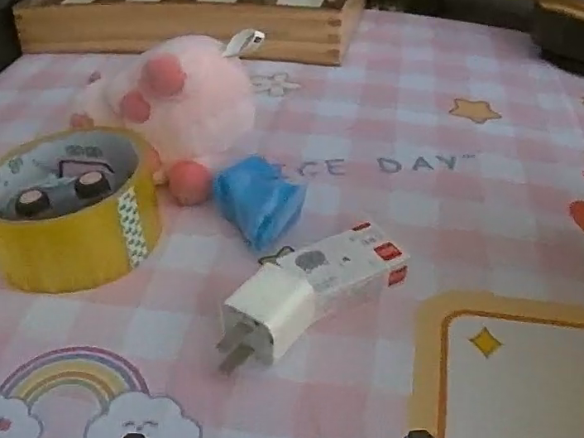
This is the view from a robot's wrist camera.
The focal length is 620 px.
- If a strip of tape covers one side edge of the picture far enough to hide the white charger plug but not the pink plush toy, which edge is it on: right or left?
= right
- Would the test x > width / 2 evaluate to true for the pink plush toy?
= no
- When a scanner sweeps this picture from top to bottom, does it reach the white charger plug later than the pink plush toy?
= yes
